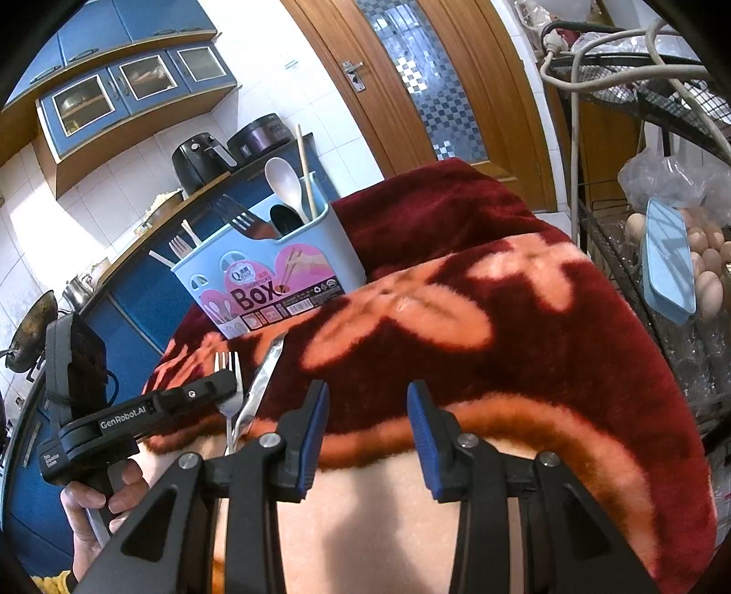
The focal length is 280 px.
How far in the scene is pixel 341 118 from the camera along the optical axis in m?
1.16

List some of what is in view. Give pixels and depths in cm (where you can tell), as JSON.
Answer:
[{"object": "blue utensil box", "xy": [279, 274], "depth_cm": 24.9}, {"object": "metal fork", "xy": [229, 406], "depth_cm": 19.3}, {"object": "wire rack", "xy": [640, 293]}, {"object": "red flowered blanket", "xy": [526, 283], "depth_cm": 16.3}]

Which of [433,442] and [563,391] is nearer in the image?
[433,442]

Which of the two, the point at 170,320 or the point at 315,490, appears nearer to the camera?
the point at 315,490

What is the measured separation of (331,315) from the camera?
0.24 m

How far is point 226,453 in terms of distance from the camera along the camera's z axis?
169 mm

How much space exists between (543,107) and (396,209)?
46.64 inches

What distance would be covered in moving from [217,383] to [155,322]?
0.65 m

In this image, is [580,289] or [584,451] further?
[580,289]

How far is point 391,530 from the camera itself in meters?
0.10

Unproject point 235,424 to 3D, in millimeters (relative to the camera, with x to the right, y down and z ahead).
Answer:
(-98, 80, 182)

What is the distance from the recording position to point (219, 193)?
0.83m

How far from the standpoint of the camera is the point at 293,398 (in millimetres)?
185

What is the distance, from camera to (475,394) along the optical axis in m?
0.13

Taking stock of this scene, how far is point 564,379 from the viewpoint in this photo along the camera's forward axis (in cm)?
10.9

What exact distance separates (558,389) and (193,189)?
4.501 feet

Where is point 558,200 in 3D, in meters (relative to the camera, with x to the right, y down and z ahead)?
(0.978, -0.595, 1.090)

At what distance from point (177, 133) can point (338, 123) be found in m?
0.92
